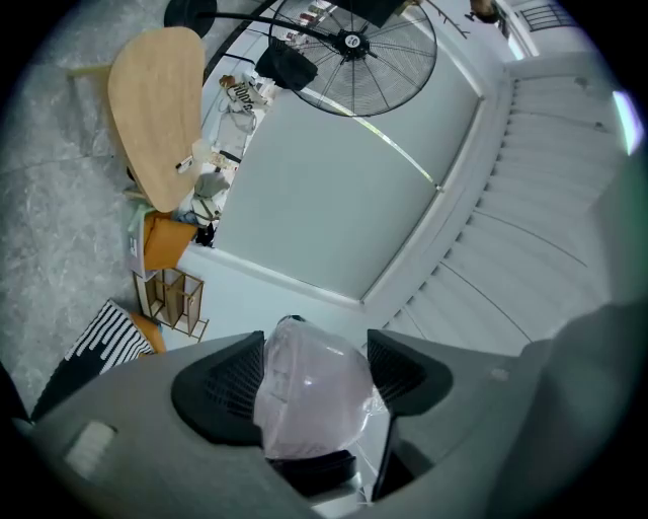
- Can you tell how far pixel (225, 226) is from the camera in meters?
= 1.43
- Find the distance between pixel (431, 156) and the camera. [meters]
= 1.34
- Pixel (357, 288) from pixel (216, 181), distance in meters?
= 1.98
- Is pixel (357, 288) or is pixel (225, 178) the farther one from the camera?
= pixel (357, 288)
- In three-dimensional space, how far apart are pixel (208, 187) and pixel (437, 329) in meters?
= 2.63
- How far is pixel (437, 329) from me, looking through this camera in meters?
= 1.32
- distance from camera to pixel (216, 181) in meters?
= 1.08
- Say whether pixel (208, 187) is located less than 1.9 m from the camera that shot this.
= Yep
